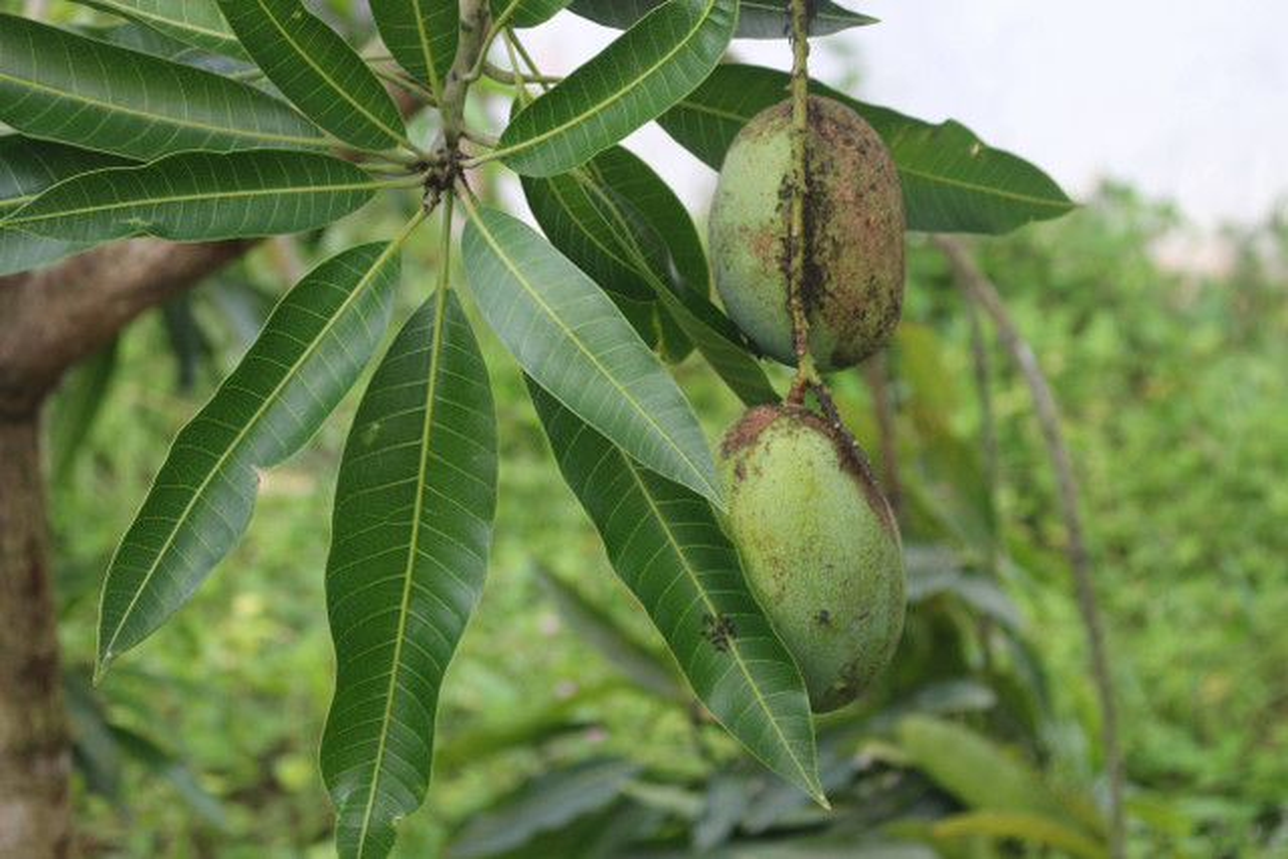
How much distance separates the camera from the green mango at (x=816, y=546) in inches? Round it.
25 inches
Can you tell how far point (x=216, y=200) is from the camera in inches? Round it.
25 inches
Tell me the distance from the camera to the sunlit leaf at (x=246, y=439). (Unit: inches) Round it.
25 inches
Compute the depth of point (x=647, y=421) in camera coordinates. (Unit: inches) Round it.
23 inches
